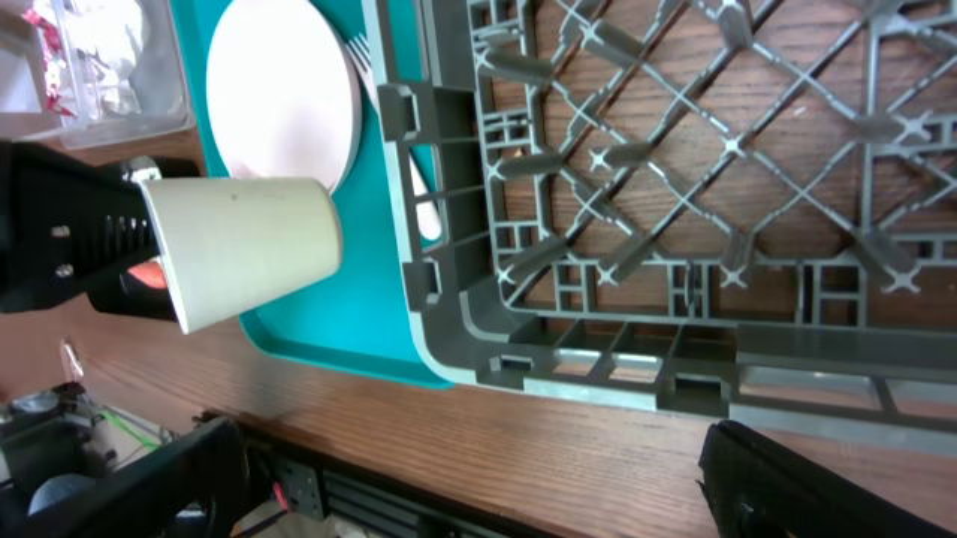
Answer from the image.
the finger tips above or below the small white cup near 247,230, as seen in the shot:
Below.
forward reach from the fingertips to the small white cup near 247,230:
13.8 cm.
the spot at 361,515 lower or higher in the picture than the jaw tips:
Lower.
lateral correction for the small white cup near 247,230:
Left.
